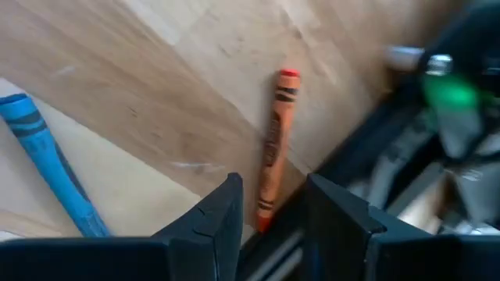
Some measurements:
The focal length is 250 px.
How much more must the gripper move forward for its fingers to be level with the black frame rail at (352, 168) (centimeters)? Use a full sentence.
In the pointing direction, the distance still to close between the jaws and the black frame rail at (352, 168) is 3.2cm.
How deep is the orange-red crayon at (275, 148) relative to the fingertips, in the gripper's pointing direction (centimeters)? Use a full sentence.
Counting only the direction the gripper points, the orange-red crayon at (275, 148) is ahead of the jaw tips by 2.5cm.
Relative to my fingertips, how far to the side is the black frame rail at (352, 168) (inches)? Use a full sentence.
The left/right displacement of the black frame rail at (352, 168) relative to the tool tip is 1.8in right.
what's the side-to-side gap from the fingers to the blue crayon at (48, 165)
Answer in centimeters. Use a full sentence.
Taken left-right from the claw, the blue crayon at (48, 165) is located 8.6cm left.
